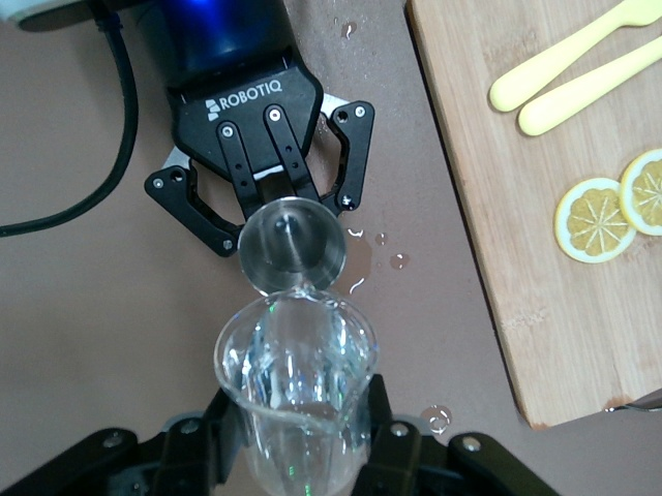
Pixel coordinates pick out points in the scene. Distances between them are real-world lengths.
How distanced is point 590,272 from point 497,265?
0.068 metres

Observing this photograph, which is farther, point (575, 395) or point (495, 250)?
point (575, 395)

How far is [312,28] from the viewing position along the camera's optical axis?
0.881 feet

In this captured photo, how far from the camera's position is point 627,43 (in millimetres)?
253

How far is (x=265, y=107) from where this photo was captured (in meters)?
0.172

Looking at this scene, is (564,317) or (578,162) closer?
(578,162)

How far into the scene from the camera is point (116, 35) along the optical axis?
15.2 cm

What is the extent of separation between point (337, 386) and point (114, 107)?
25.4 cm

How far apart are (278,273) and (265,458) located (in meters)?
0.072

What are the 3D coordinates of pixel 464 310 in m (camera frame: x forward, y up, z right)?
(0.306, -0.047, 0.101)

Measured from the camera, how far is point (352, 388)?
0.140m

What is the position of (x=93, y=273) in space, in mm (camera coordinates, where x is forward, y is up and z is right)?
(299, -18, -181)

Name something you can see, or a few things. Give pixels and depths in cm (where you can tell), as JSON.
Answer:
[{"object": "cup", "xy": [293, 246], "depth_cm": 17.0}, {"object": "beaker", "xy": [297, 372]}]

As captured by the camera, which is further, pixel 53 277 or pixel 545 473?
pixel 545 473

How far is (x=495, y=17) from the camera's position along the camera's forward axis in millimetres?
251

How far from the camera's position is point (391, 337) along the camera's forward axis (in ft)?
1.017

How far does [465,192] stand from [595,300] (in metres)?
0.126

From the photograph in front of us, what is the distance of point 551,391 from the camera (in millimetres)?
301
